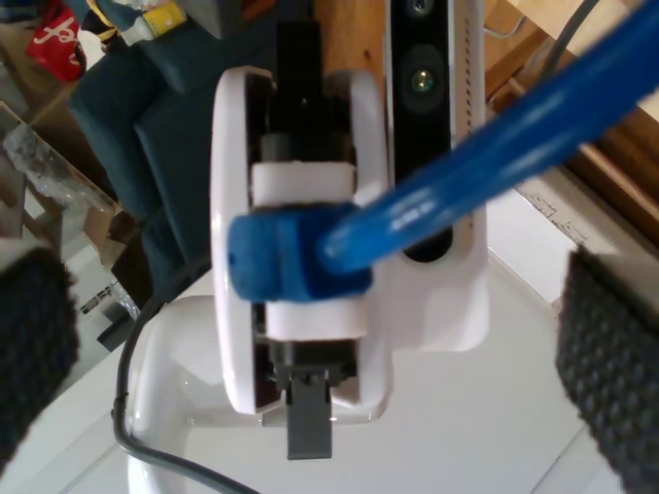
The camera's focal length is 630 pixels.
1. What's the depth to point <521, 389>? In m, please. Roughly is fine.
roughly 1.61 metres
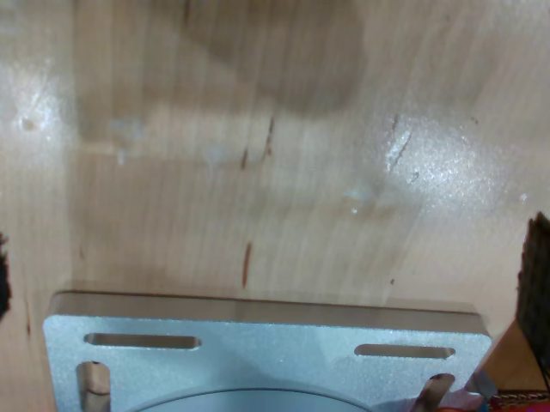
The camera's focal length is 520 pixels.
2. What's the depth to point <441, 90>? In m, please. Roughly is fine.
roughly 0.10 metres
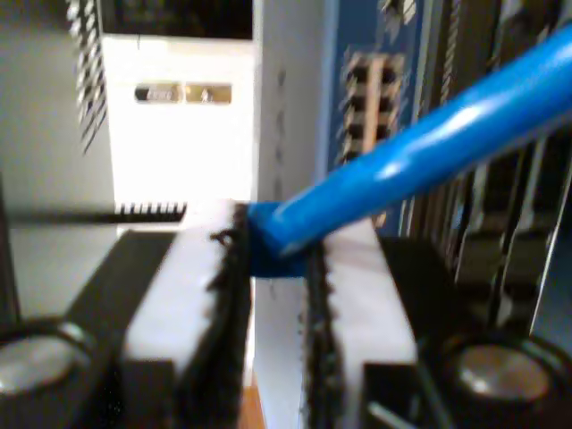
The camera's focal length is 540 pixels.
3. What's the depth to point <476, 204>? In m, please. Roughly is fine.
roughly 0.28 metres
